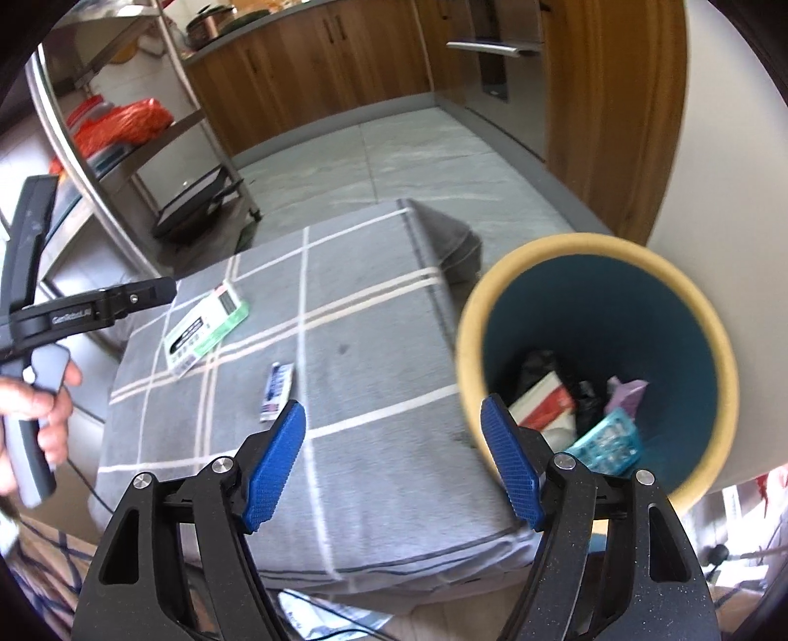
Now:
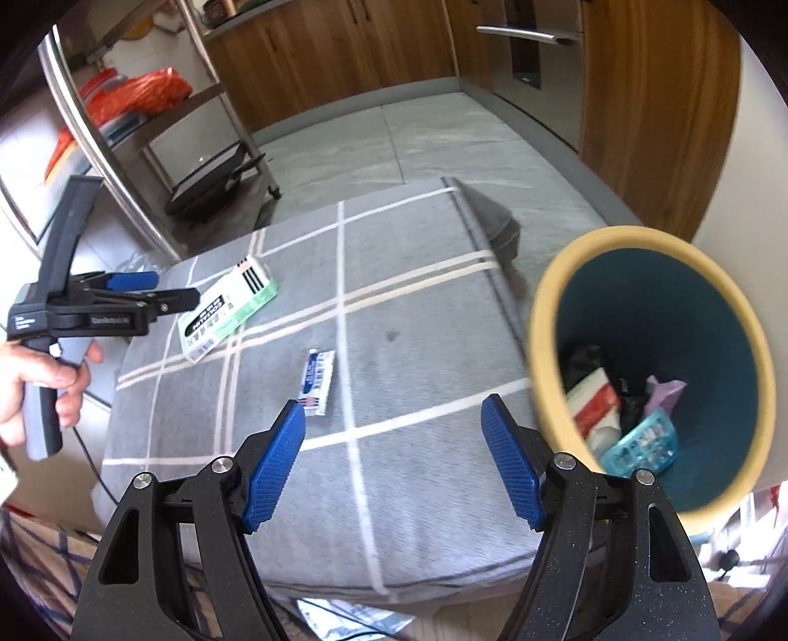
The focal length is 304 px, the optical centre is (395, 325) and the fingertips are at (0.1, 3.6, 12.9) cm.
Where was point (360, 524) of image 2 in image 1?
[313, 513]
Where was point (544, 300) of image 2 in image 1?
[473, 311]
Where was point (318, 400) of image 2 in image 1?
[277, 406]
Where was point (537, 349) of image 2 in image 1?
[463, 356]
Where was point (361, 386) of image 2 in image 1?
[316, 393]
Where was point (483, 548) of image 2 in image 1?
[419, 537]
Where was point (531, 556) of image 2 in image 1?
[468, 548]
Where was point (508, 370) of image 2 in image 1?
[443, 376]
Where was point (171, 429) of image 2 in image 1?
[158, 437]
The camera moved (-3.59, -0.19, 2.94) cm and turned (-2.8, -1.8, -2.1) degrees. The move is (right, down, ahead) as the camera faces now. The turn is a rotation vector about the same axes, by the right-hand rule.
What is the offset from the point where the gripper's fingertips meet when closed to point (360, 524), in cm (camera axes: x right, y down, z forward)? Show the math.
Match in image 1: (313, 513)
Lens distortion: too large to triangulate
Depth ≈ 16.6 cm
Right of the camera ≈ -2.3 cm
Down from the camera ≈ 12.9 cm
From the fingertips = (right, down, depth) - fingertips = (-2.3, 12.9, 16.6) - (0.1, 3.6, 12.9) = (-2.4, 9.3, 3.7) cm
Between the fingers? no
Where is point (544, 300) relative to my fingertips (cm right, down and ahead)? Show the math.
Match in image 1: (473, 311)
Lens distortion: too large to triangulate
Depth ≈ 18.8 cm
Right of the camera ≈ 10.1 cm
Down from the camera ≈ -1.8 cm
From the fingertips = (right, down, depth) - fingertips = (10.1, -1.8, 18.8) - (0.1, 3.6, 12.9) = (10.0, -5.4, 5.9) cm
Between the fingers? no
